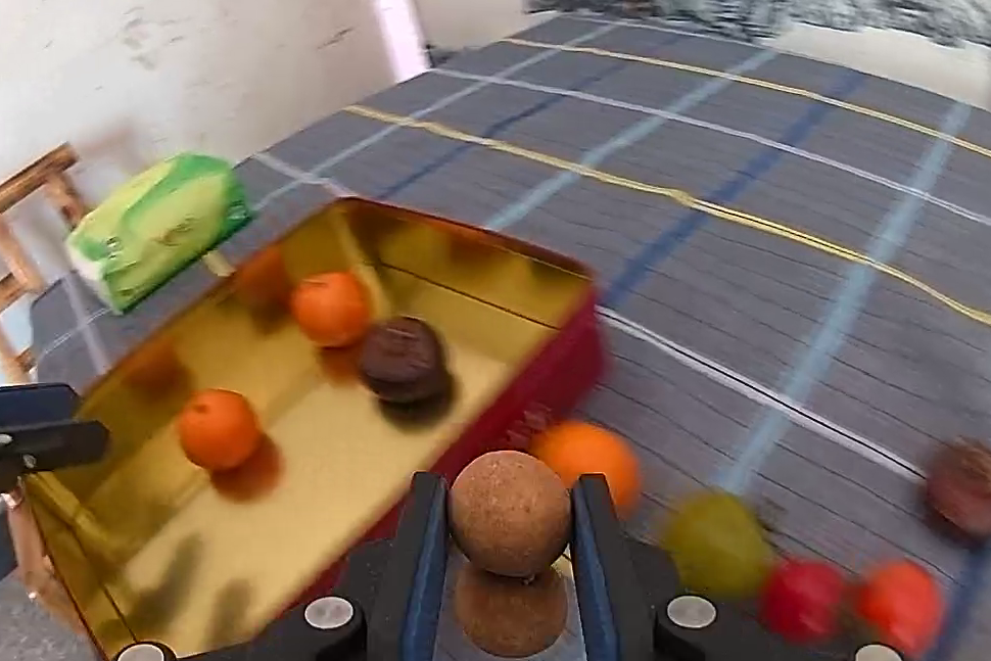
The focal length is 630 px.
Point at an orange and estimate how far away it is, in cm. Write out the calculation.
Pixel: (571, 447)
Endpoints: (540, 432), (640, 487)
Size in pixels = √((640 - 540)² + (487 - 432)²) = 114 px
Actual size ≈ 4.0 cm
Depth = focal length · actual size / size in pixels = 630 · 4.0 / 114 = 22.1 cm
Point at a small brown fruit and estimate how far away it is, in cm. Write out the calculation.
Pixel: (509, 503)
Endpoints: (451, 514), (569, 514)
Size in pixels = 569 - 451 = 118 px
Actual size ≈ 2.1 cm
Depth = focal length · actual size / size in pixels = 630 · 2.1 / 118 = 11.2 cm
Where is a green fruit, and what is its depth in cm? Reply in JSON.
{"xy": [713, 534], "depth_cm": 17.9}
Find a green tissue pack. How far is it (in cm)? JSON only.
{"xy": [180, 207], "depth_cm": 40.8}
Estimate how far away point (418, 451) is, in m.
0.267
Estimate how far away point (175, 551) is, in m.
0.243
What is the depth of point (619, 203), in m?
0.384
